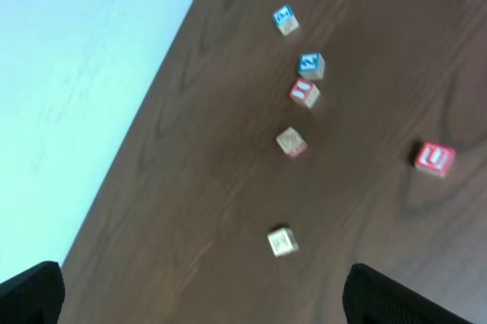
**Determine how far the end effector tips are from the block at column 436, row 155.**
38.2 cm

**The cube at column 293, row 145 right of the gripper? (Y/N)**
Y

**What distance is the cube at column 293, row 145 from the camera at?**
45.9 cm

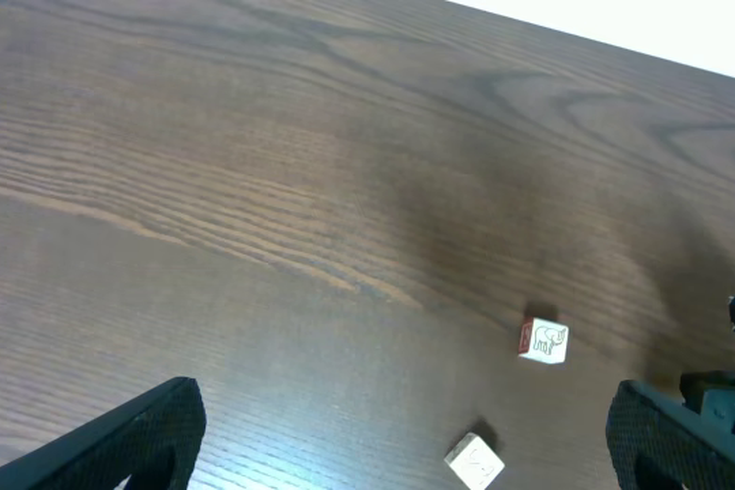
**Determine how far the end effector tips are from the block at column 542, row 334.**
29.4 cm

